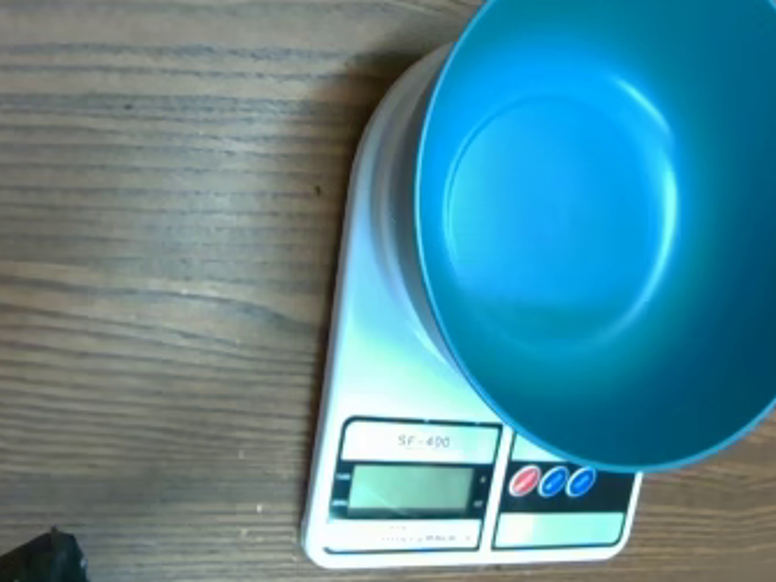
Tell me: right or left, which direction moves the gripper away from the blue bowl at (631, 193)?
left
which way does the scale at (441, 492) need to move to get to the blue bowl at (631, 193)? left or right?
right
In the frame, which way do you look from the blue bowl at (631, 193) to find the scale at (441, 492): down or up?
down
